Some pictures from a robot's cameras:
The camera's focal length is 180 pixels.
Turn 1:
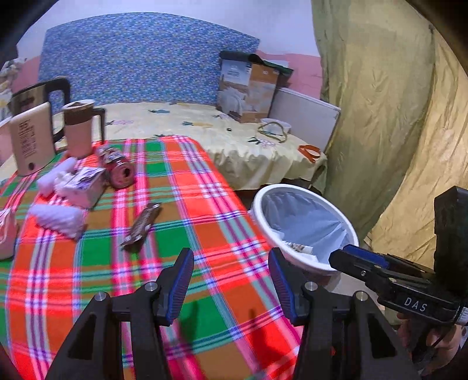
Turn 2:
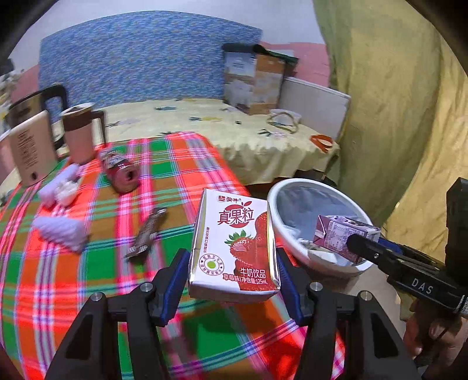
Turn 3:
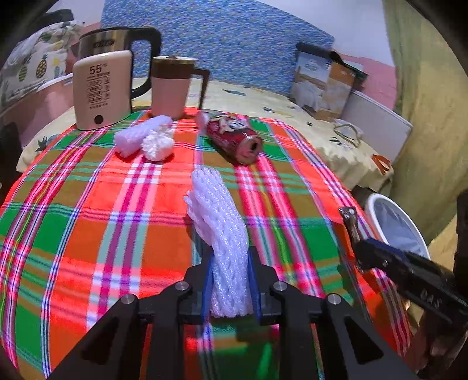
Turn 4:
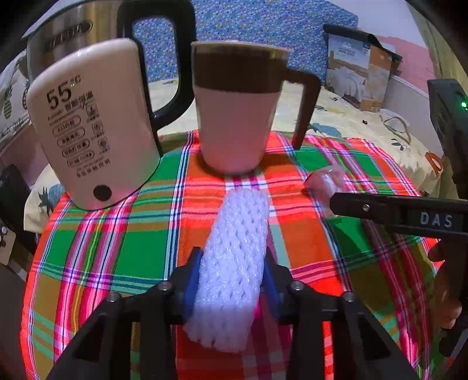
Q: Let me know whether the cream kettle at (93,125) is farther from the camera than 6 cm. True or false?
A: True.
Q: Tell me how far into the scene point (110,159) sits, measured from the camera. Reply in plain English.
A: Point (110,159) lies at roughly 10.5 cm from the camera.
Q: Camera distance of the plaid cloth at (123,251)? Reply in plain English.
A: Looking through the camera, the plaid cloth at (123,251) is about 11.8 cm away.
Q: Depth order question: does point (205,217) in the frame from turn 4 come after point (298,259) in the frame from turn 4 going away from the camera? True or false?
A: True.
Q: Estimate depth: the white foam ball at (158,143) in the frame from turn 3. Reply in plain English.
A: The distance between the camera and the white foam ball at (158,143) in the frame from turn 3 comes out to 19.7 cm.
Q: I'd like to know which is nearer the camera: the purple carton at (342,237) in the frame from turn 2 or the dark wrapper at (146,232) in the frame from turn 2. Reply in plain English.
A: Out of the purple carton at (342,237) in the frame from turn 2 and the dark wrapper at (146,232) in the frame from turn 2, closest to the camera is the purple carton.
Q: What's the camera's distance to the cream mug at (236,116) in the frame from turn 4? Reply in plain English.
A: The depth of the cream mug at (236,116) in the frame from turn 4 is 12.0 cm.
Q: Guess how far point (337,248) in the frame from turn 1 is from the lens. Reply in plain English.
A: Seen from the camera, point (337,248) in the frame from turn 1 lies at a depth of 35.0 cm.
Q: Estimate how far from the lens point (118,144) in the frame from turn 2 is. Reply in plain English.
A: Point (118,144) in the frame from turn 2 has a depth from the camera of 39.1 cm.
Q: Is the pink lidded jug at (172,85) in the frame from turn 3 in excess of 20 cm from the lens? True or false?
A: True.
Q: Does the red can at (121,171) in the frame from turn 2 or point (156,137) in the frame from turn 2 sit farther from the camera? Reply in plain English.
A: Comparing point (156,137) in the frame from turn 2 and the red can at (121,171) in the frame from turn 2, the more distant object is point (156,137) in the frame from turn 2.
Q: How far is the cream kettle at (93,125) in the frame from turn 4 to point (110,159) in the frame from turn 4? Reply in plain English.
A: The 3D distance between the cream kettle at (93,125) in the frame from turn 4 and point (110,159) in the frame from turn 4 comes to 3.0 cm.
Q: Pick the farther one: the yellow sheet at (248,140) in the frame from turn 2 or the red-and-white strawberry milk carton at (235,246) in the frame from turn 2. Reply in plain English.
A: Comparing how far the yellow sheet at (248,140) in the frame from turn 2 and the red-and-white strawberry milk carton at (235,246) in the frame from turn 2 are from the camera, the farther is the yellow sheet.
